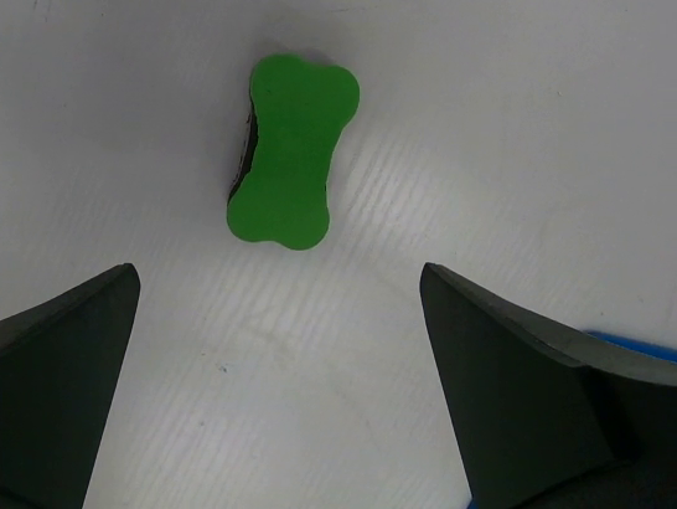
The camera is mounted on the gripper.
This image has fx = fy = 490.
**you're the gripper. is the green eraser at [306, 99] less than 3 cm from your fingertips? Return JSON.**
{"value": false}

